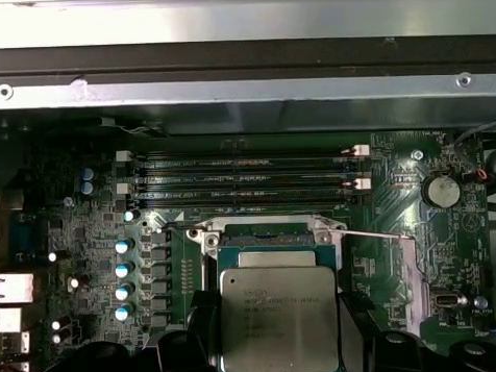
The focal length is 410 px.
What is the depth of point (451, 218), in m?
0.26
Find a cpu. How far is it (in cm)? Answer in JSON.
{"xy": [277, 319], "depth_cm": 15.1}
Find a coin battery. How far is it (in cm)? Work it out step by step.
Pixel: (441, 193)
Endpoints: (422, 191), (460, 191)
Size in pixels = 460 - 422 = 38 px
Actual size ≈ 2.3 cm
Distance = focal length * actual size / size in pixels = 410 * 2.3 / 38 = 24.8 cm
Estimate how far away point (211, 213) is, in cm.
26.6
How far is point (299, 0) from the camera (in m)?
0.30
